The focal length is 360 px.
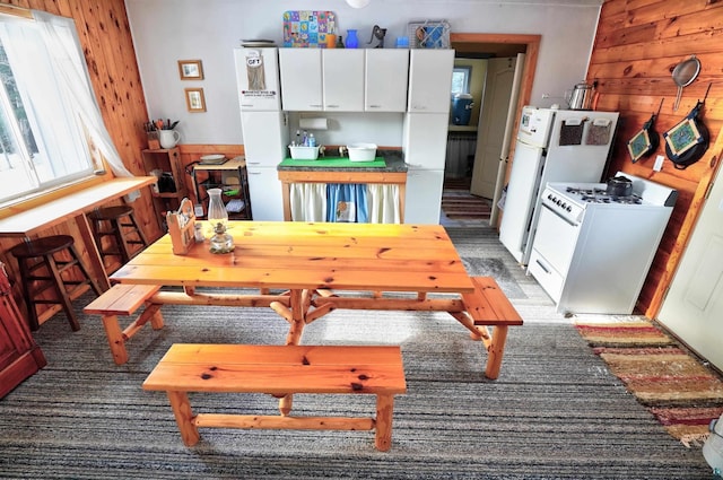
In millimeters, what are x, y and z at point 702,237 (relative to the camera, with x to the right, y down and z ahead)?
(2181, -14, 2277)

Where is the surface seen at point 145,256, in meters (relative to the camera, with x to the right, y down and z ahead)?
(-1.14, 0.09, 1.88)

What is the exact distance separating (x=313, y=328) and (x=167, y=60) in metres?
3.21

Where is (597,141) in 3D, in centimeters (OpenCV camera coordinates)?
(196, -82, 295)

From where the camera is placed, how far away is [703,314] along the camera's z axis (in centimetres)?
226

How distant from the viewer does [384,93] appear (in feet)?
11.3

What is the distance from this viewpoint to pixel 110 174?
3.27m

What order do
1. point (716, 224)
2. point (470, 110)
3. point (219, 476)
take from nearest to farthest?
point (219, 476) < point (716, 224) < point (470, 110)

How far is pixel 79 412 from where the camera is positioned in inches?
73.1

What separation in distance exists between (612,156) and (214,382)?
11.5ft

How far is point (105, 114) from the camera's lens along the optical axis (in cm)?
323

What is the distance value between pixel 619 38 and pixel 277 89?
3087 millimetres

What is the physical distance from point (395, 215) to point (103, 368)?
2654 mm

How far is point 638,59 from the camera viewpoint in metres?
2.83

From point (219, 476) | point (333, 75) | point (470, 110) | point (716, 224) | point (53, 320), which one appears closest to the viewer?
point (219, 476)

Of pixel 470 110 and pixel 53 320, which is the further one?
pixel 470 110

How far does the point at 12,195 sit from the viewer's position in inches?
97.1

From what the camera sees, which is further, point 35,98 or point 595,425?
point 35,98

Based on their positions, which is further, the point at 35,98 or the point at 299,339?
the point at 35,98

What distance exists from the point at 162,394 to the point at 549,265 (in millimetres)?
2822

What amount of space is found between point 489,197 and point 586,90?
2.35 meters

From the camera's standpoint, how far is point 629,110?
2912mm

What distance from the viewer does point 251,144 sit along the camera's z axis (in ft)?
11.7
